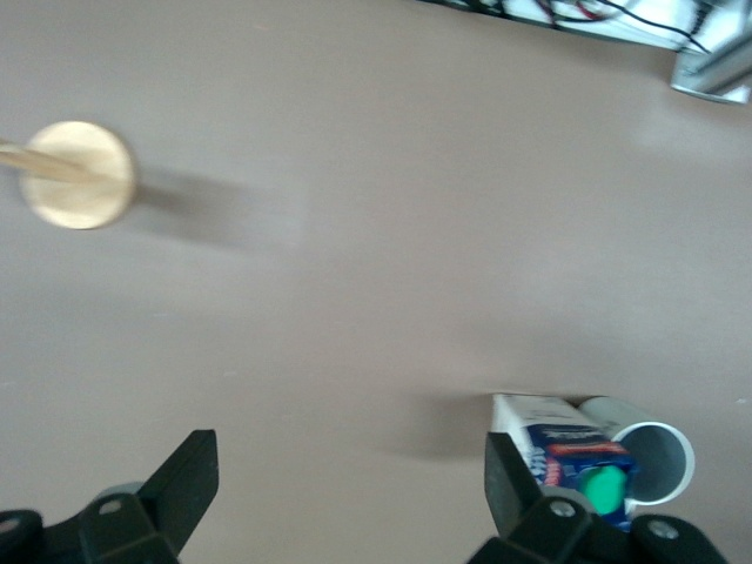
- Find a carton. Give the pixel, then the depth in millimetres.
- column 578, row 461, 350 mm
